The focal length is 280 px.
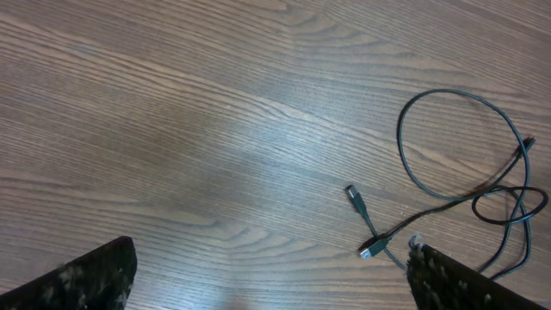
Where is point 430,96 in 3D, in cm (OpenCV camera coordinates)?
(21.3, -8.1, 38.4)

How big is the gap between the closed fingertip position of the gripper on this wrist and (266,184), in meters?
0.261

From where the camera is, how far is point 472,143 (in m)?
0.395

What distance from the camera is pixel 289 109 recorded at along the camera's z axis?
35.7cm

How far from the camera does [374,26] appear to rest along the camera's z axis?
1.213ft

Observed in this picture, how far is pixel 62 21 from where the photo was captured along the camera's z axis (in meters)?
0.318

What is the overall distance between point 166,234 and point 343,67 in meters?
0.308

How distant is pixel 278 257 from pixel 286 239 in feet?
0.080

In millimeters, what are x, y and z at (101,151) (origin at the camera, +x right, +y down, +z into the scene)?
(-207, -5, 328)

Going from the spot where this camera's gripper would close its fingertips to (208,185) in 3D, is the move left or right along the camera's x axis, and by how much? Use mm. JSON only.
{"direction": "left", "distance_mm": 83}

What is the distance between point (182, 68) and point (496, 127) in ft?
1.447

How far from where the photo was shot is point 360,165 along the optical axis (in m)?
0.373

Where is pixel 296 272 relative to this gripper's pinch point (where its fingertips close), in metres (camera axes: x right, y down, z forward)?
(0.027, 0.120, 0.271)

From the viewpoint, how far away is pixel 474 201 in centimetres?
39.9

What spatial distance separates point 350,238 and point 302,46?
260 mm

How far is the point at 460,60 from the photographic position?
1.275 feet

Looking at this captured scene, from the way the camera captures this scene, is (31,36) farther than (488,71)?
No

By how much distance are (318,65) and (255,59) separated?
8.1cm

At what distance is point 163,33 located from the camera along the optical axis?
1.093 ft

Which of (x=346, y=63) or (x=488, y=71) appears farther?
(x=488, y=71)

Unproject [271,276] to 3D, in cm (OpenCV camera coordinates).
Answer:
(-0.6, 15.7, 36.1)

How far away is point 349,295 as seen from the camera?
377mm

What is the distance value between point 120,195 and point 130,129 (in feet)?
0.263

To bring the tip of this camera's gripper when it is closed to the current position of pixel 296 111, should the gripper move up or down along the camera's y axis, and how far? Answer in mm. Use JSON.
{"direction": "up", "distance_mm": 90}
